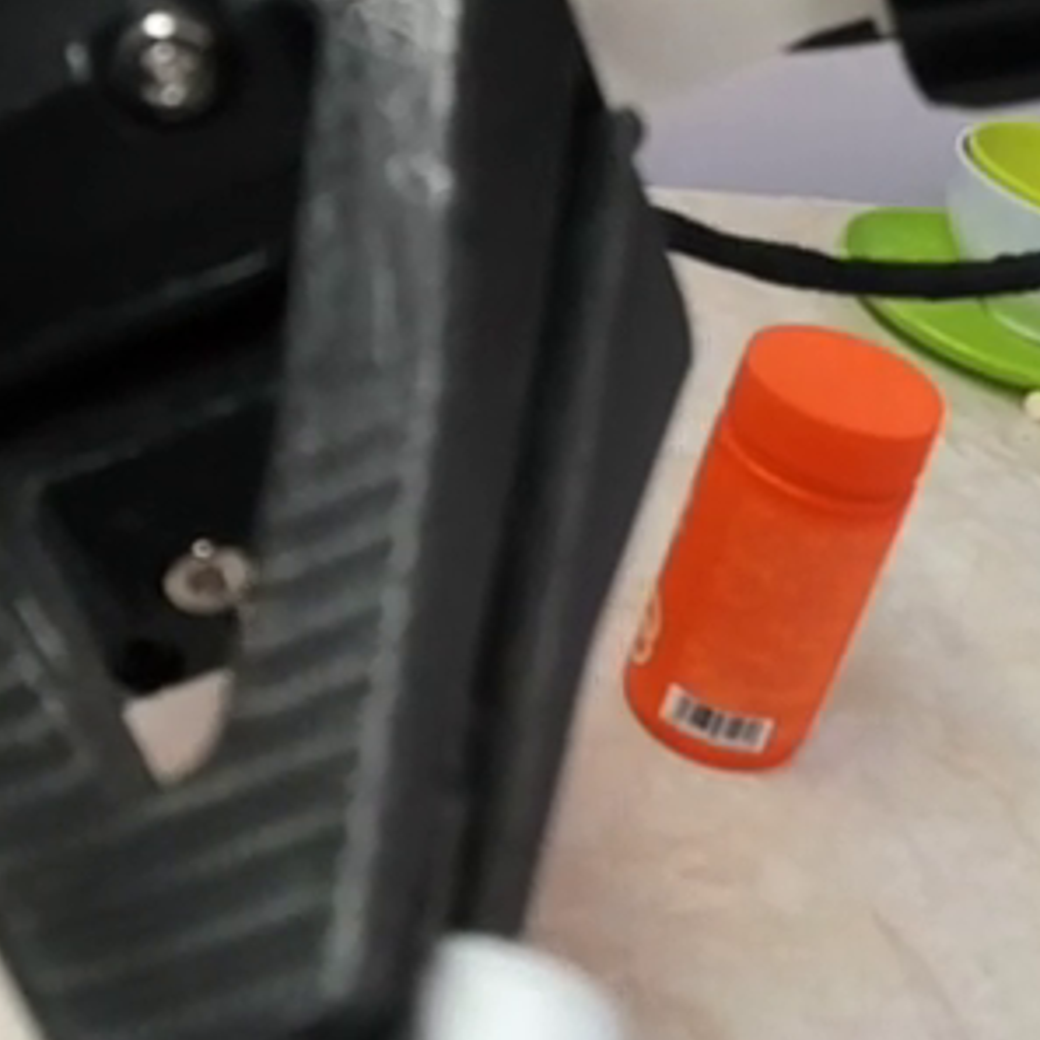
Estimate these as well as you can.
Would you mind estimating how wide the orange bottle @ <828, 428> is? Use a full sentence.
The physical width of the orange bottle @ <828, 428> comes out to 5.0 centimetres.
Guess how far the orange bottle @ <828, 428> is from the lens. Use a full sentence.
The orange bottle @ <828, 428> has a depth from the camera of 40.0 centimetres.
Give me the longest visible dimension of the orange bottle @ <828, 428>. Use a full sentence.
Judging from the image, the orange bottle @ <828, 428> is about 11.6 centimetres long.
